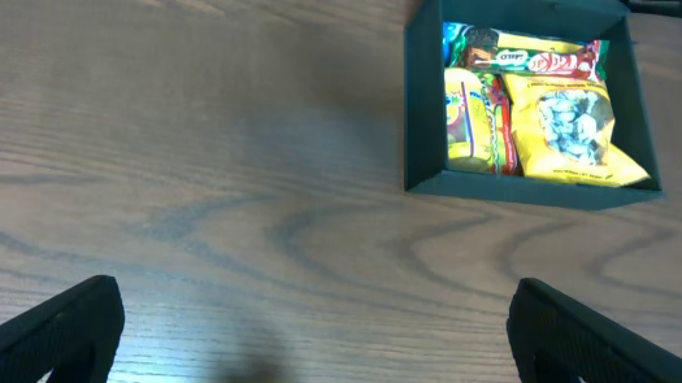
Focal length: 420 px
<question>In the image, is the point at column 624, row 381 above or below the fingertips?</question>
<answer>In the image, the point at column 624, row 381 is below the fingertips.</answer>
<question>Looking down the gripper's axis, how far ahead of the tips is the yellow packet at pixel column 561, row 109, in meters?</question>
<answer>It's 0.288 m.</answer>
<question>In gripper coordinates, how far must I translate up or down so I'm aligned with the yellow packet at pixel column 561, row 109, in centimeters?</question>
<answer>The up/down move of the end effector in its own frame that lines it up with the yellow packet at pixel column 561, row 109 is 6.3 cm down.</answer>
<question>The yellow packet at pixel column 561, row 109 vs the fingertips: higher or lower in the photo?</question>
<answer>The yellow packet at pixel column 561, row 109 is higher in the photo.</answer>
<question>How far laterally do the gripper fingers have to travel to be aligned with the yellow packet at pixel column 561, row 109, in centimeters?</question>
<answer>Roughly 22.7 cm right for the yellow packet at pixel column 561, row 109.</answer>
